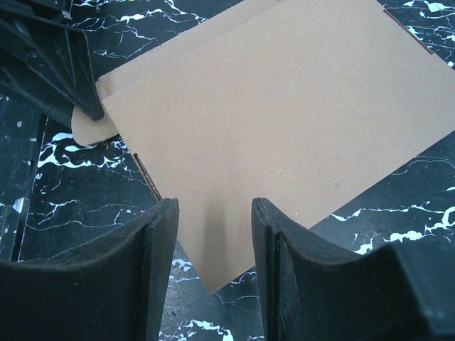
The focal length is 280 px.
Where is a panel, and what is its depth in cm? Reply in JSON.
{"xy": [284, 106], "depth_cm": 22.6}
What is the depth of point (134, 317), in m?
0.09
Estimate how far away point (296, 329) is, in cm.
7.5
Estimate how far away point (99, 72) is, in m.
0.32
